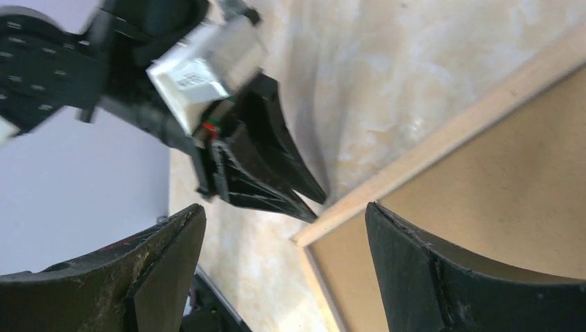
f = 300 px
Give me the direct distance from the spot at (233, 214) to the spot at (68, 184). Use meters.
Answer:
Approx. 0.367 meters.
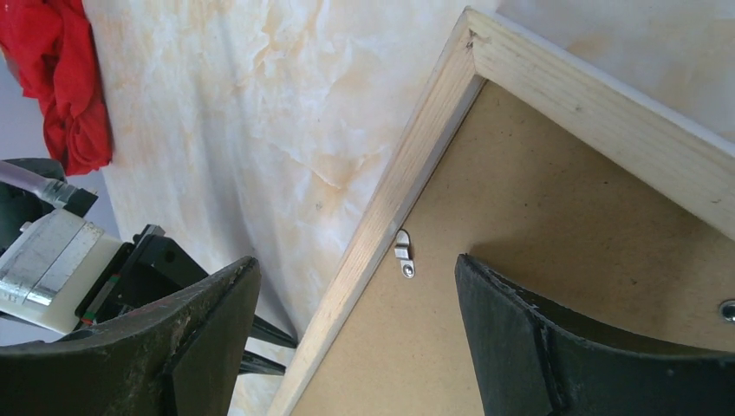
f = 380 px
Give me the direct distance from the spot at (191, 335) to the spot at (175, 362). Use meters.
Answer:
Approx. 0.009 meters.
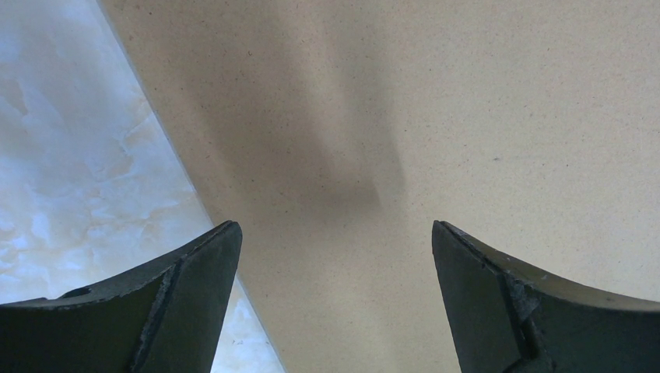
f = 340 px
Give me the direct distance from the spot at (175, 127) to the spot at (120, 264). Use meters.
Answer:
Approx. 0.079 meters.
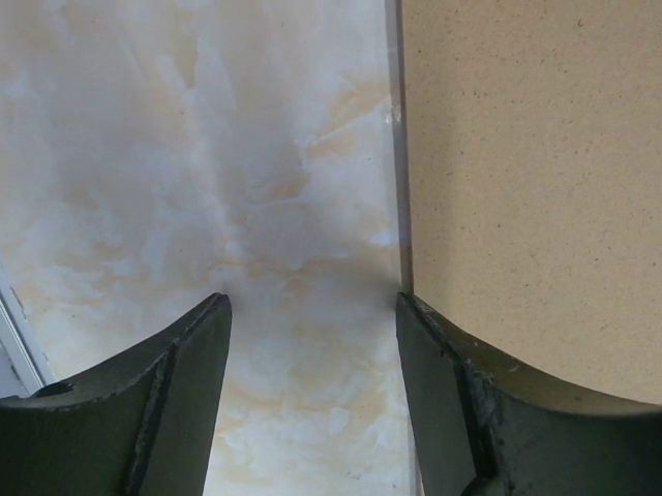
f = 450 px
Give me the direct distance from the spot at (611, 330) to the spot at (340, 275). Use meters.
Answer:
Approx. 0.093 meters.
